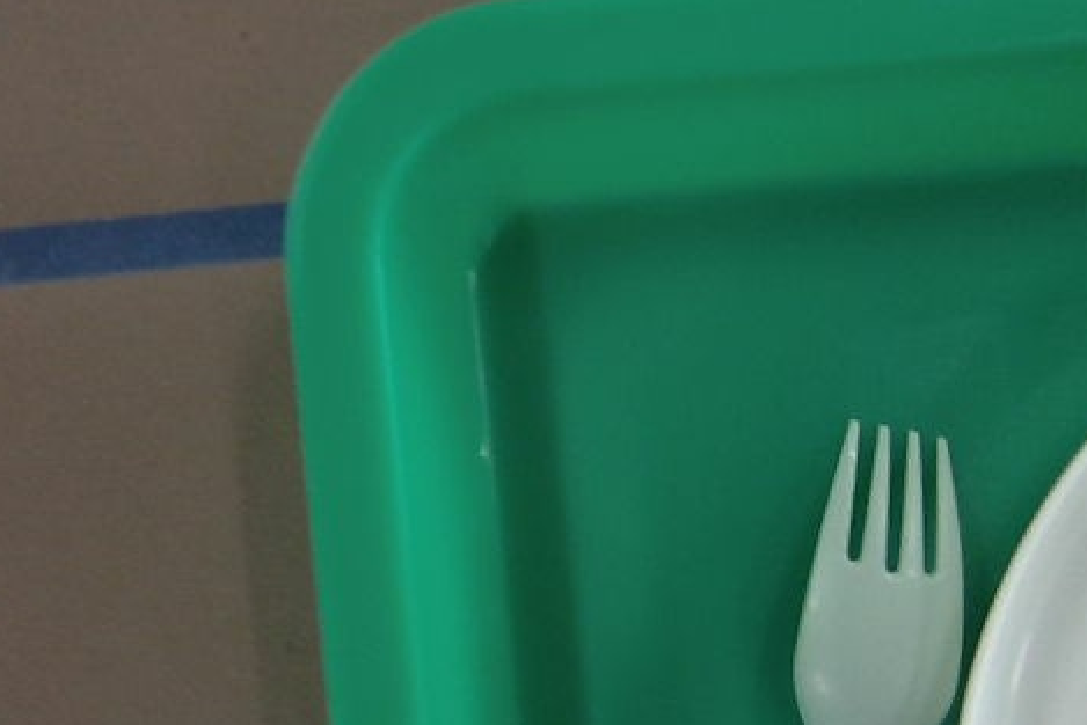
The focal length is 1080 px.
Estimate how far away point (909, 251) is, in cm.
18.5
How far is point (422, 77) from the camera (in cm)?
15.6
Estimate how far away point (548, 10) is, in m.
0.155
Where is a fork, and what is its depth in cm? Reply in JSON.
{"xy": [877, 628], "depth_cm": 17.6}
